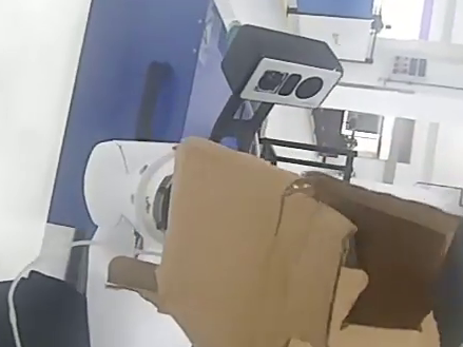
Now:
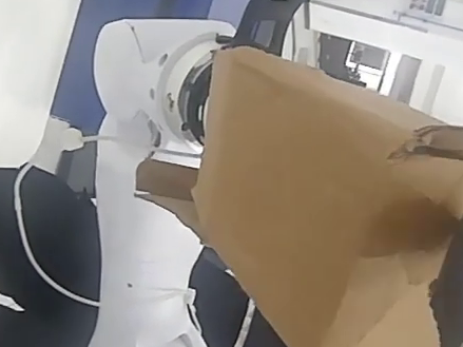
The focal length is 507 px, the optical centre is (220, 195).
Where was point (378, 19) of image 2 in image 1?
[364, 87]
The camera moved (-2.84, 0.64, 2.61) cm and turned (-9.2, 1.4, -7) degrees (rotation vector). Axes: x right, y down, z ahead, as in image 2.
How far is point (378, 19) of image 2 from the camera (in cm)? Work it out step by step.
In image 1: (364, 87)
Lens distortion: small
Corrected for the turn = (364, 87) rotated by (9.2, -1.4, 7) degrees = (375, 18)
Disparity in x = 375 − 378 = -3 px, too small to triangulate
Depth by eye ≈ 606.4 cm
